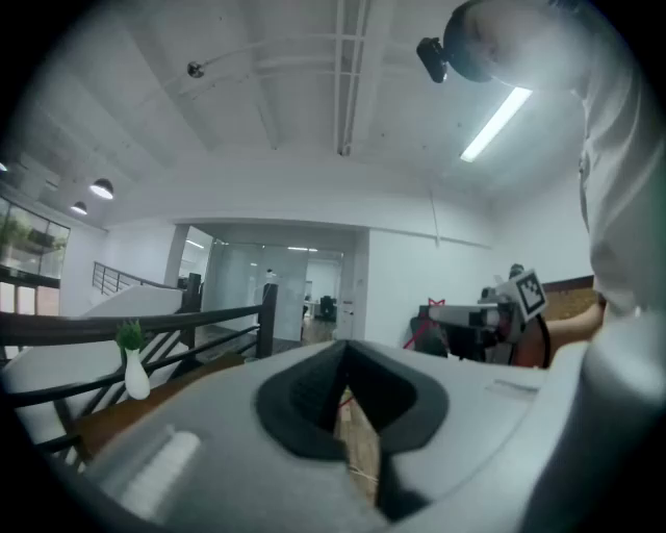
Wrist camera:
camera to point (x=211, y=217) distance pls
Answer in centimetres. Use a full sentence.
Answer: Point (x=211, y=217) appears at a camera distance of 214.0 centimetres.
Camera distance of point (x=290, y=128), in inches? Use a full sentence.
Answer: The depth of point (x=290, y=128) is 83.4 inches.
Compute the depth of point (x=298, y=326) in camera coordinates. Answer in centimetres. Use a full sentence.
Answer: Point (x=298, y=326) lies at roughly 397.7 centimetres from the camera.
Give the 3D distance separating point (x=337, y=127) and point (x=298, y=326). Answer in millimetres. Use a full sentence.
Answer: The real-world distance between point (x=337, y=127) and point (x=298, y=326) is approximately 4377 millimetres.
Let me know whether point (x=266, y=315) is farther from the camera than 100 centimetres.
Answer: yep
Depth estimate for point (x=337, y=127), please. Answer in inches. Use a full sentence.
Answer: Point (x=337, y=127) lies at roughly 73.2 inches from the camera.
